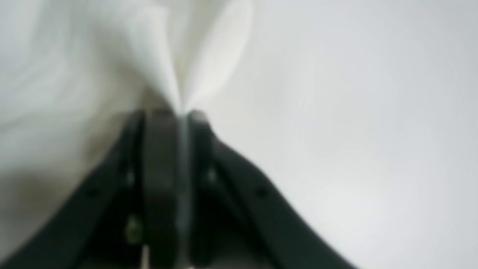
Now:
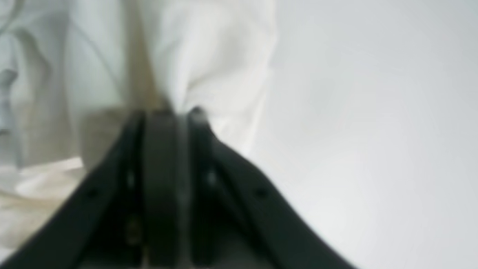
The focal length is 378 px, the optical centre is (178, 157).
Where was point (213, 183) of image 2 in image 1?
on the gripper
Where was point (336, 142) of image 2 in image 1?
[452, 15]
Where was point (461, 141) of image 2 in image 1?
out of view
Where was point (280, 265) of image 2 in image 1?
on the gripper
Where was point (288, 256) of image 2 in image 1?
on the gripper
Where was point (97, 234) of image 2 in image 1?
on the gripper
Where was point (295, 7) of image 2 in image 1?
out of view
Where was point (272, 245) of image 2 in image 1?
on the gripper
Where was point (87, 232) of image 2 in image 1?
on the gripper
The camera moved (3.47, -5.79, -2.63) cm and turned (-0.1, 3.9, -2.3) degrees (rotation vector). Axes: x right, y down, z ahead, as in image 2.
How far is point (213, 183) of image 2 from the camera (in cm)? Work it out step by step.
In image 1: it moves with the camera, so can't triangulate
Estimated depth: about 9.4 cm
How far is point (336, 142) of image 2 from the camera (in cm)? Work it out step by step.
In image 1: (452, 15)
Lens distortion: small
With the camera's turn undone = (452, 15) rotated by (0.1, -3.9, 2.3) degrees = (420, 31)
Disparity in y = 31 - 142 = -111 px
Pixels from centre = 31 - 157 = -126 px
Depth = (focal length * move down - pixels from centre * move ahead) / disparity = (378 * (-5.79) - (-126) * (-2.63)) / (-111) = (-2188.62 - 331.38) / (-111) = -2520 / (-111) = 22.7 cm
